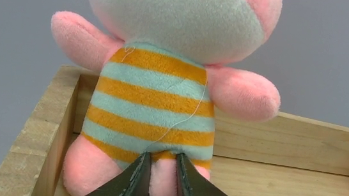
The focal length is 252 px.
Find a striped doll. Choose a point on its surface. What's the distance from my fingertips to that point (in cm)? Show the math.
Where the fingertips would meet: pixel (164, 157), depth: about 14.9 cm
Striped doll: pixel (155, 107), depth: about 13.1 cm
Forward = object depth - fingertip depth = 13.1 - 14.9 = -1.8 cm
Right of the fingertips: about -0.4 cm
Down from the fingertips: about -2.8 cm
Straight-line distance = sqrt(forward^2 + right^2 + down^2) = sqrt((-1.8)^2 + (-0.4)^2 + (-2.8)^2) = 3.4 cm
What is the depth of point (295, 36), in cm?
32.6
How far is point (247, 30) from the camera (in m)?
0.12
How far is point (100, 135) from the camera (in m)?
0.14
